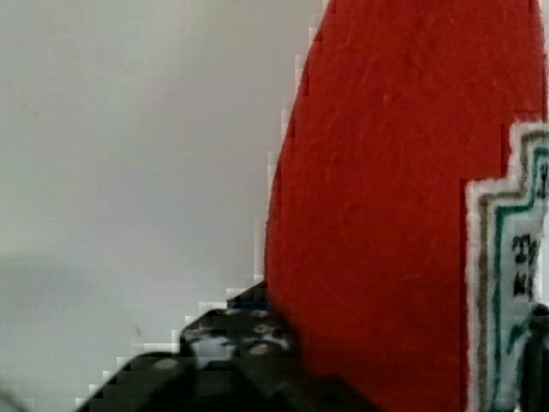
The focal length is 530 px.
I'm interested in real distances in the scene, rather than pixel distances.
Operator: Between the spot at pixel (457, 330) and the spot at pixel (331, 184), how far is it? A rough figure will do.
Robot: approximately 5 cm
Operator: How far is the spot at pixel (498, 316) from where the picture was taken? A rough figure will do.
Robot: approximately 13 cm
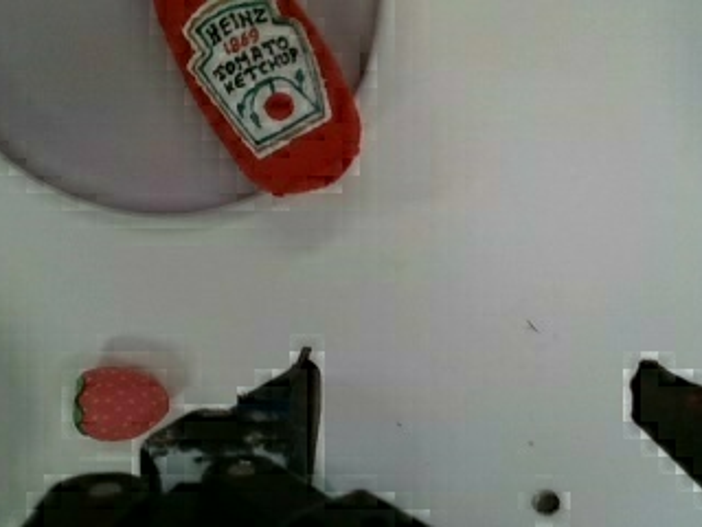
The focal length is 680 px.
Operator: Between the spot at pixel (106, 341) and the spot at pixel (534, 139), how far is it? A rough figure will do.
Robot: approximately 26 cm
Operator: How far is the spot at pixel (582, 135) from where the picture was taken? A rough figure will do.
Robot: approximately 37 cm
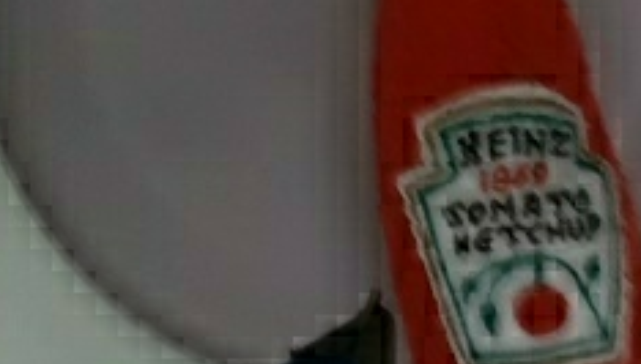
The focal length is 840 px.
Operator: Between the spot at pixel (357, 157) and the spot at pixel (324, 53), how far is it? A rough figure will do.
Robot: approximately 3 cm
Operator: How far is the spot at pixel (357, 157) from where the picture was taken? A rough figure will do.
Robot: approximately 27 cm
